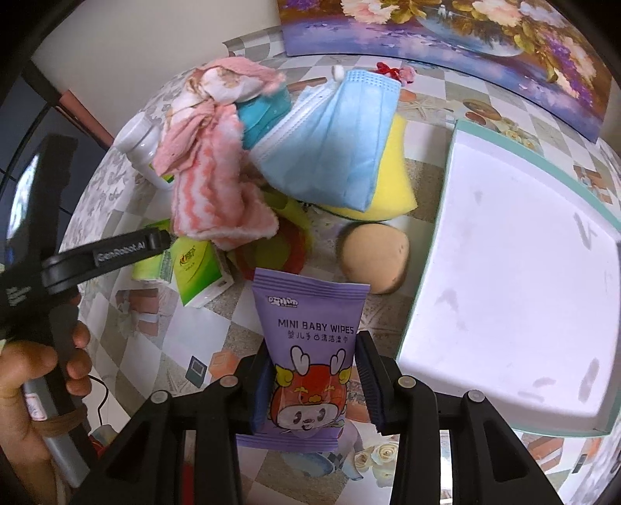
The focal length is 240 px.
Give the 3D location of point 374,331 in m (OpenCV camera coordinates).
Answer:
(0.041, 0.040, 0.157)

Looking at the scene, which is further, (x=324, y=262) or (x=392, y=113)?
(x=324, y=262)

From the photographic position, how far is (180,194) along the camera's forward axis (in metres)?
0.135

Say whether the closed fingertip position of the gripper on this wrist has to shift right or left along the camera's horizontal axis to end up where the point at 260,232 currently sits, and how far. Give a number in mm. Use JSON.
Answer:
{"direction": "left", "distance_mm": 33}

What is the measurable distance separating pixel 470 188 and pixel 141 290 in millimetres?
346

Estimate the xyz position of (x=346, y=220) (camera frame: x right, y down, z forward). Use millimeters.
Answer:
(25, -42, 184)

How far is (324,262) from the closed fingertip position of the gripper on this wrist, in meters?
0.067

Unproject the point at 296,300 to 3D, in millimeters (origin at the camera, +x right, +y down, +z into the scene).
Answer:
(-8, 11, 99)

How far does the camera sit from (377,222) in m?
0.173

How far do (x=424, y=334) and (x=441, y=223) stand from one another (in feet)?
0.279

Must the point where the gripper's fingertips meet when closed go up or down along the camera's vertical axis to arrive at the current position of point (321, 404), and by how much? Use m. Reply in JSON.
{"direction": "down", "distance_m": 0.020}

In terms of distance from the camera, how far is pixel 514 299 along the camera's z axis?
13.4cm

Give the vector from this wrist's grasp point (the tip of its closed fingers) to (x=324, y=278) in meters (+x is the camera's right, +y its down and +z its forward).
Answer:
(0.006, -0.033, 0.046)

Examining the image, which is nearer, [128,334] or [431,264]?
[431,264]

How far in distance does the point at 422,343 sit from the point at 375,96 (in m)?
0.156

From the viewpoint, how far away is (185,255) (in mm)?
179

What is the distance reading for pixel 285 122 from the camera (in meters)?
0.125

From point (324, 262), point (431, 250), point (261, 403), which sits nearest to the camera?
point (261, 403)

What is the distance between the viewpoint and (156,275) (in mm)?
188

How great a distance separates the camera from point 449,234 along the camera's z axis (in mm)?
160

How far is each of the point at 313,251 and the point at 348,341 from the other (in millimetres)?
94

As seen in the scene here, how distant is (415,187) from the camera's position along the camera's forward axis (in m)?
0.178

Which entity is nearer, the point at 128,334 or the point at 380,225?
the point at 380,225

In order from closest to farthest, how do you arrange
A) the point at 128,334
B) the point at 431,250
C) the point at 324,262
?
1. the point at 431,250
2. the point at 324,262
3. the point at 128,334

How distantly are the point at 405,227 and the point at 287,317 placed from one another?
0.122m

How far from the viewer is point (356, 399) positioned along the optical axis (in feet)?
0.481

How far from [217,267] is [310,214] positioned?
8.6 cm
